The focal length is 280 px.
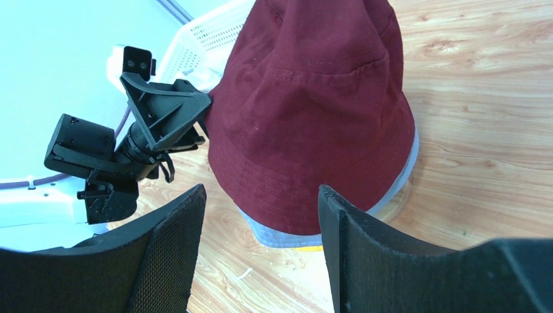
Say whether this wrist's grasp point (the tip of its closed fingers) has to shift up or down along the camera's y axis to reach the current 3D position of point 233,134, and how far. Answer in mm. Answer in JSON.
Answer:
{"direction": "up", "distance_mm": 36}

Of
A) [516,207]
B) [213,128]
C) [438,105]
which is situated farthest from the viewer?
[438,105]

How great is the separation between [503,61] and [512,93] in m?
0.05

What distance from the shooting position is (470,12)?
424 mm

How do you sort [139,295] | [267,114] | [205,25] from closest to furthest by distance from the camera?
[139,295], [267,114], [205,25]

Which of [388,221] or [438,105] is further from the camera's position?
[438,105]

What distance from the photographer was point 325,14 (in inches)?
7.16

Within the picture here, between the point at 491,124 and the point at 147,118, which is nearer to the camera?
the point at 147,118

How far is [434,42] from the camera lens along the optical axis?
0.44m

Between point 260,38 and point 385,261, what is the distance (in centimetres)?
21.9

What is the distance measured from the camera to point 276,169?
21.0cm

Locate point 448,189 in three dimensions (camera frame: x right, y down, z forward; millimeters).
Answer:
(216, 43, 344)

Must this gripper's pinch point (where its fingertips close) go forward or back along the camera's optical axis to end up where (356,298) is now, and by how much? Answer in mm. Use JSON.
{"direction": "back", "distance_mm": 66}

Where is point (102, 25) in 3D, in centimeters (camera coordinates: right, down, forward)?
(-47.2, -35.6, 76.2)

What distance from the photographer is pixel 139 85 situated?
312 mm

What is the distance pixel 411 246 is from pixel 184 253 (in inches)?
3.27

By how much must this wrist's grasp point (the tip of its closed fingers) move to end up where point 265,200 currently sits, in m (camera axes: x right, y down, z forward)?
(-0.001, 0.016, 0.072)

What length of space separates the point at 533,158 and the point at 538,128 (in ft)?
0.12

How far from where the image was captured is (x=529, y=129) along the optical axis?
1.055 ft

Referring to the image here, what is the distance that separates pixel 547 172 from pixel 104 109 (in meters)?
0.94

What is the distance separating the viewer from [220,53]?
0.84 m

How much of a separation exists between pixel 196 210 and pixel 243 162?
9.6cm

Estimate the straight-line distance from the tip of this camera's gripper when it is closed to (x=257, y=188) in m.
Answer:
0.07

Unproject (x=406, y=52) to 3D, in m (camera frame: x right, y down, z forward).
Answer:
(0.220, -0.170, 0.462)

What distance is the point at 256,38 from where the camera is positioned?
0.24 m

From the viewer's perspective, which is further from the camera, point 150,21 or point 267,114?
point 150,21

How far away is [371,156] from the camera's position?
226mm
